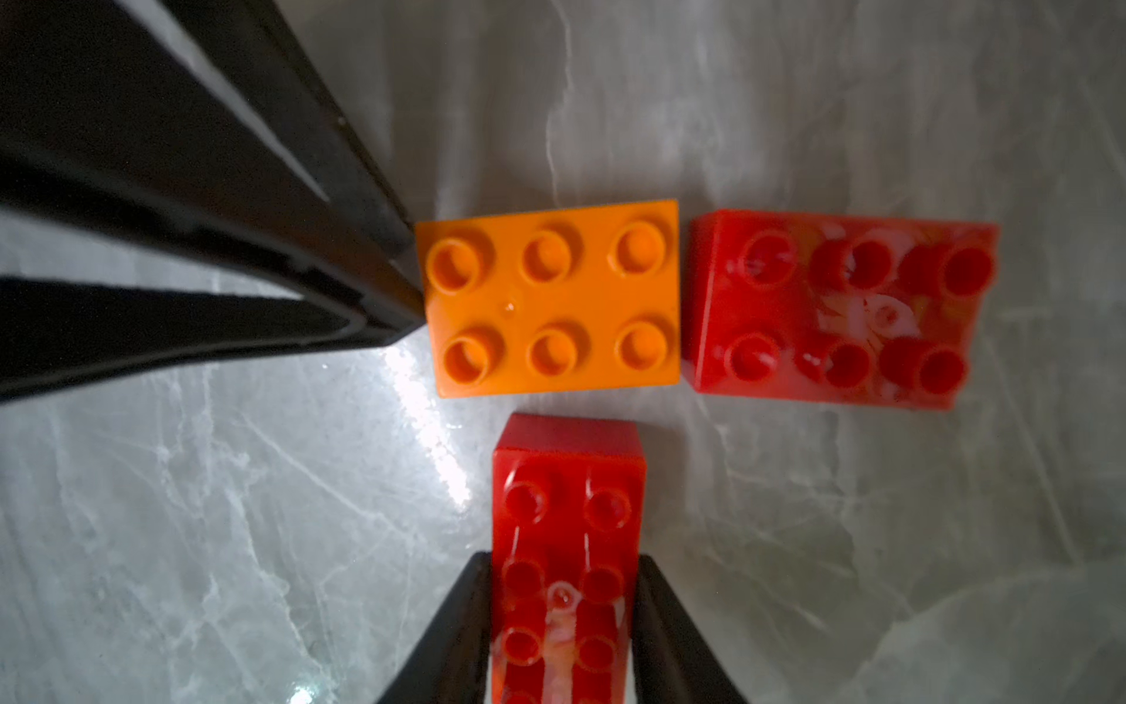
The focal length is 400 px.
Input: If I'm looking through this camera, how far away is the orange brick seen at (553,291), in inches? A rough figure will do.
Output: 3
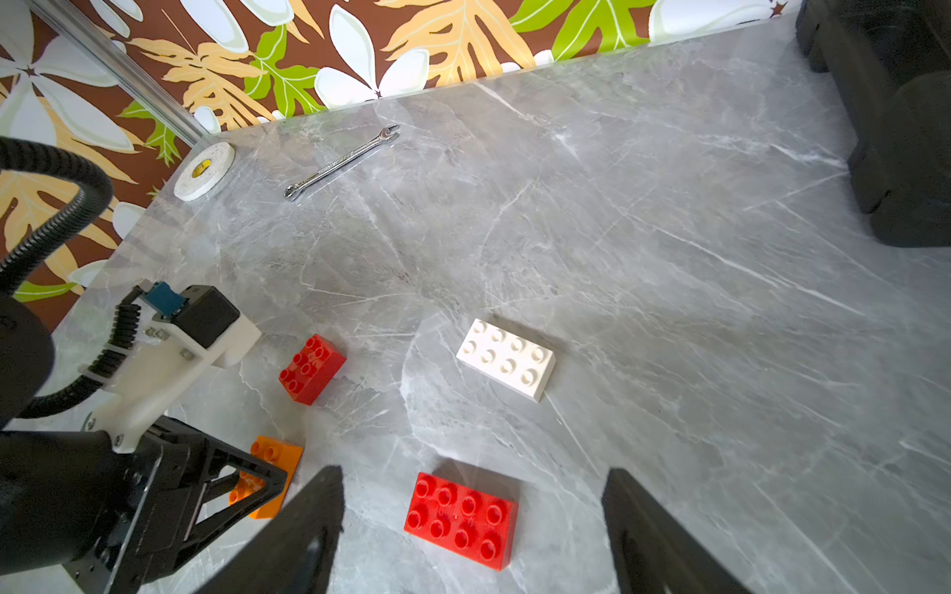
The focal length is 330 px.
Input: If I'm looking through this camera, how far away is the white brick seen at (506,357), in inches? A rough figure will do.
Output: 9
